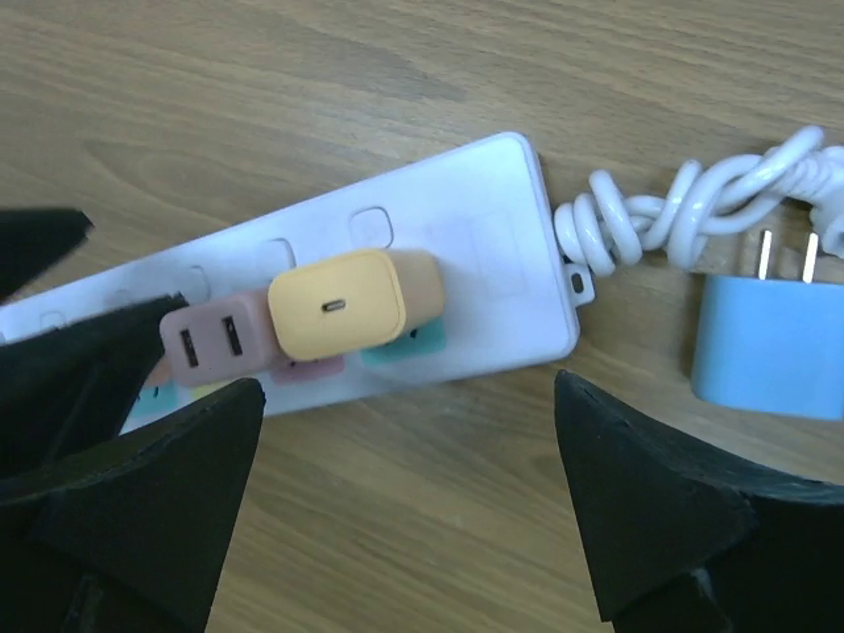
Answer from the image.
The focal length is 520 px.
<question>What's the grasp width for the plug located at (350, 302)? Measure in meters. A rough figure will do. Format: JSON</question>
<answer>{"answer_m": 0.03}</answer>
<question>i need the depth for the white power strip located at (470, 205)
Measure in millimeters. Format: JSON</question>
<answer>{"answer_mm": 186}</answer>
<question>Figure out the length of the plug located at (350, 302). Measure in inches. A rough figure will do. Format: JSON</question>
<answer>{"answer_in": 2}</answer>
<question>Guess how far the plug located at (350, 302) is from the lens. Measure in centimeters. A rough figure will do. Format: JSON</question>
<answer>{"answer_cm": 15}</answer>
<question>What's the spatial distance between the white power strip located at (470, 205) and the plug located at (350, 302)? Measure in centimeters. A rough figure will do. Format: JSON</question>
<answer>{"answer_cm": 6}</answer>
